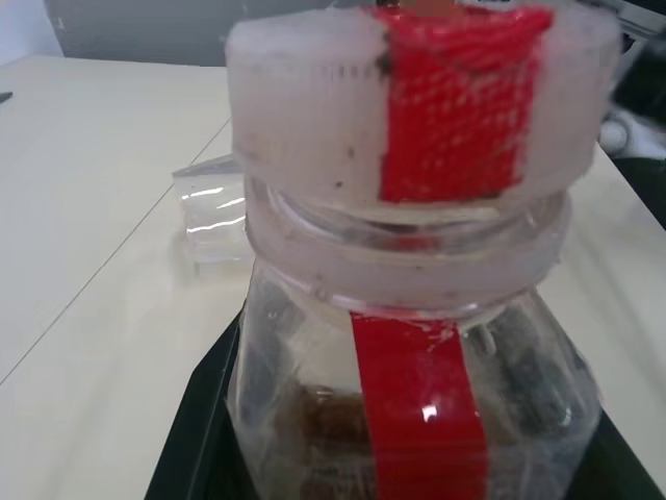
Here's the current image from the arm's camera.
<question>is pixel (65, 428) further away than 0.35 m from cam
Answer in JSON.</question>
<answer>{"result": false}</answer>
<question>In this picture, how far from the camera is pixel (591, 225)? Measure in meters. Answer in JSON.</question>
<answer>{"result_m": 0.301}</answer>
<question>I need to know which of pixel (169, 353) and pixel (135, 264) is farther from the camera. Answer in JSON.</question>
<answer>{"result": "pixel (135, 264)"}</answer>
